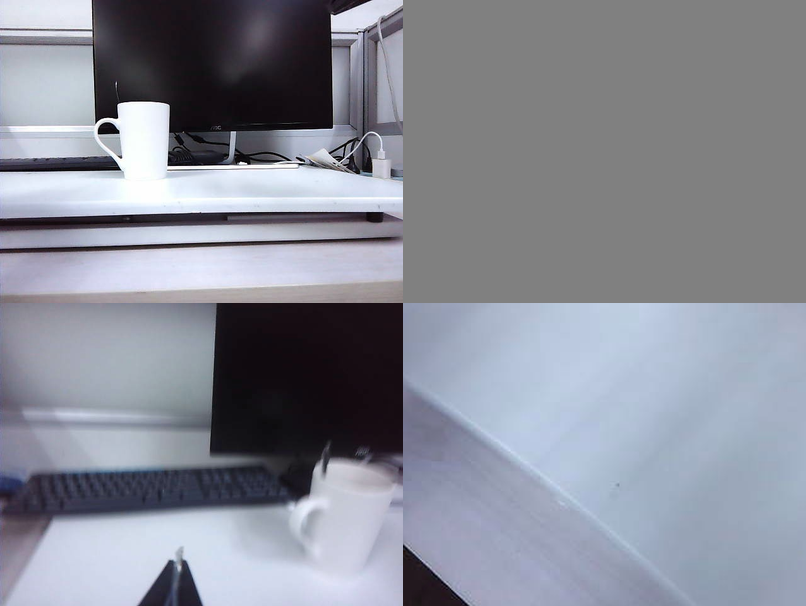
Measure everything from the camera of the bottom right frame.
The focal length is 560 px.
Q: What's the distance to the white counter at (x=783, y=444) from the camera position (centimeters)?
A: ~31.9cm
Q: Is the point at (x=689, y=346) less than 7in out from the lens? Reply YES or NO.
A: NO
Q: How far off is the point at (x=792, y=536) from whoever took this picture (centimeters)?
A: ~29.1cm
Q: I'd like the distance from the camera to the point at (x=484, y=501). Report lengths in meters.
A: ~0.327m
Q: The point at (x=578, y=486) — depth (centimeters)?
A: ~32.3cm
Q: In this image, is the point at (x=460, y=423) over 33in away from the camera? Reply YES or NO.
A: NO
